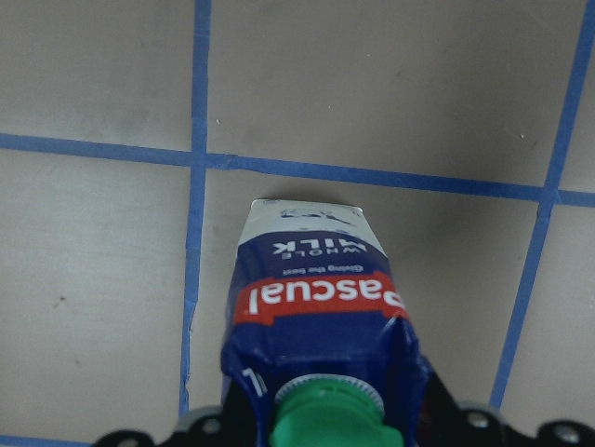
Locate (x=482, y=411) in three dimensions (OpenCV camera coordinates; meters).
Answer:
(0.047, 0.050, 0.113)

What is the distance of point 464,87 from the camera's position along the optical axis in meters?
0.275

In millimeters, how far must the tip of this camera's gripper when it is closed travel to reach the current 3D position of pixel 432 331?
183

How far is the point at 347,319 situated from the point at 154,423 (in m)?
0.282

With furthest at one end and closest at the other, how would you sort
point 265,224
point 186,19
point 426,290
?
point 426,290
point 186,19
point 265,224

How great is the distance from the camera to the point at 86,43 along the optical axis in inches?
10.46

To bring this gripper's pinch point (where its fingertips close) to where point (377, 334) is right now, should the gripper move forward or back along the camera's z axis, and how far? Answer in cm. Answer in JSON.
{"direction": "back", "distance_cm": 3.7}

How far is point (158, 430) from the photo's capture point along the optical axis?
34.0 centimetres

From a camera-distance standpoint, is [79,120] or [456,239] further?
[456,239]

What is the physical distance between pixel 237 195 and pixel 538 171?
0.670ft

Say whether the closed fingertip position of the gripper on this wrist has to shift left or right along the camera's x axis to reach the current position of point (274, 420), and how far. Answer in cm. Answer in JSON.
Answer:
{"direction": "left", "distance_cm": 1.9}

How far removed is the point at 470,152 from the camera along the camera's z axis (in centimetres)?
28.6

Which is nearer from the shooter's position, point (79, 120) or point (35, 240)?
point (79, 120)

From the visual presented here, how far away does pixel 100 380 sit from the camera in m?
0.328

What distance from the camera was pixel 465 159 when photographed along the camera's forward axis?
0.942 feet

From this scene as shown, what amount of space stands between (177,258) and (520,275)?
0.806 ft

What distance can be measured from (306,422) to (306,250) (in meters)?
0.063

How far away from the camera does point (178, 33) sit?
0.265 meters

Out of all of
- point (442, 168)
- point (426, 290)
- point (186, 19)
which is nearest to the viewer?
point (186, 19)

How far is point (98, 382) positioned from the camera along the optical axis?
0.328 m

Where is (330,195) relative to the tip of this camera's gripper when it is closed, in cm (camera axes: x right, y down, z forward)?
(0.8, -7.7, 13.3)

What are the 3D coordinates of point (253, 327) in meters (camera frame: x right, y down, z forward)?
(-0.014, 0.031, 0.124)

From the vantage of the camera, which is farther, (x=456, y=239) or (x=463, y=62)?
(x=456, y=239)

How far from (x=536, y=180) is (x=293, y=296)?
0.232m

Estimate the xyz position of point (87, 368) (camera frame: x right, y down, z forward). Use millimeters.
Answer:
(-163, 112, 325)

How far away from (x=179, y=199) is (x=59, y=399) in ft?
0.623

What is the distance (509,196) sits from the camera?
29.4 centimetres
